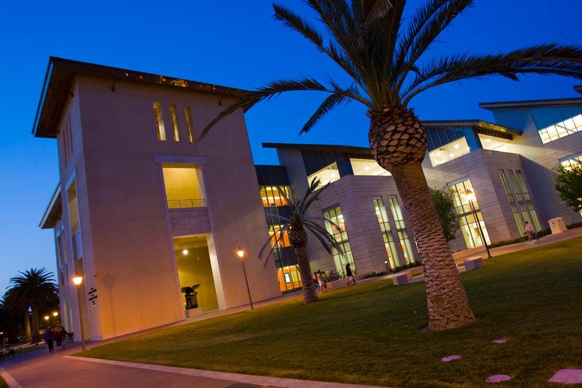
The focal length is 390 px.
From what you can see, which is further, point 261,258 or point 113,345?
point 261,258

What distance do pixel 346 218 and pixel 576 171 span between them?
20305 millimetres

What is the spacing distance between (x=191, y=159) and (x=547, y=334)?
92.4 feet

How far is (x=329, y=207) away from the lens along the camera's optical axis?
42000 mm

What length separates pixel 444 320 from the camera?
24.7 ft

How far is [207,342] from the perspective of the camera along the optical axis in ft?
43.7

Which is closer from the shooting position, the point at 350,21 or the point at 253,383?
the point at 253,383

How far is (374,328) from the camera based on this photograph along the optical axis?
9203 millimetres

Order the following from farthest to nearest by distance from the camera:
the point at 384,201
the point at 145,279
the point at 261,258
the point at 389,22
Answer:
the point at 384,201
the point at 261,258
the point at 145,279
the point at 389,22

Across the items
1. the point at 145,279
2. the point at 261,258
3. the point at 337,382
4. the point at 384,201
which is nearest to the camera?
the point at 337,382

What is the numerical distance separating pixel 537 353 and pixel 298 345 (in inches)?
209

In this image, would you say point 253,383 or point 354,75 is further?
point 354,75

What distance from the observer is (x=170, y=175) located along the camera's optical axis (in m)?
34.6

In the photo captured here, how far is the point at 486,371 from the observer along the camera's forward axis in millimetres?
4613

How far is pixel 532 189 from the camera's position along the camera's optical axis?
4438cm

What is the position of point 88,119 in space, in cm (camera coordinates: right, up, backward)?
(-1417, 522, -2705)

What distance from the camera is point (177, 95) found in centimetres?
3216

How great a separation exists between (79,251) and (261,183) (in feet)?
63.8

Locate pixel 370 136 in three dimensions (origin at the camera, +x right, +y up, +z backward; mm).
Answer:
(1813, 1316, -8758)

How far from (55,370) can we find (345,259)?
3036cm

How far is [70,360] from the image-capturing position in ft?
53.7

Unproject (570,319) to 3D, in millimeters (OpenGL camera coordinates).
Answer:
(4484, -2016, -6191)

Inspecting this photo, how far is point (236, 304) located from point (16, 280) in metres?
48.8
